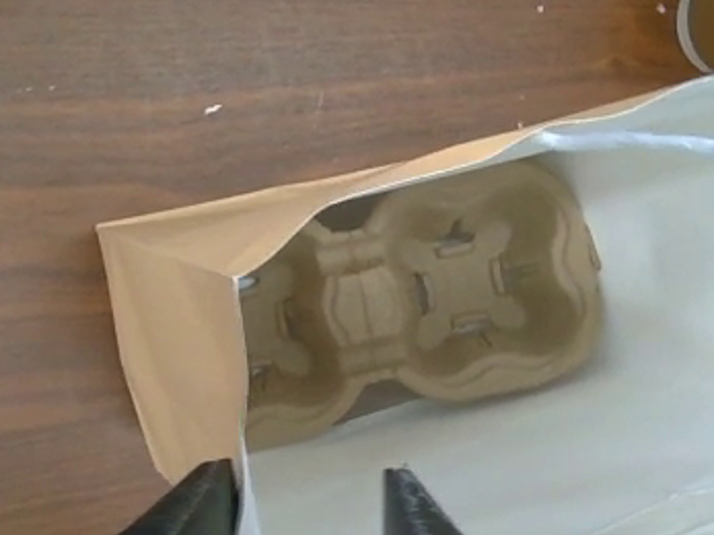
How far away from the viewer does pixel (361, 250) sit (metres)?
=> About 0.381 m from the camera.
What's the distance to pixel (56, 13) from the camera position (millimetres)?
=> I'd estimate 370 mm.
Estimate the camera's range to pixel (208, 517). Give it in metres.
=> 0.109 m or so.
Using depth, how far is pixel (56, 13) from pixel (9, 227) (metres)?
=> 0.098 m or so.
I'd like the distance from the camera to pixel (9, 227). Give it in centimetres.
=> 36.8 cm from the camera.
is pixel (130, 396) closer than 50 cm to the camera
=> Yep.
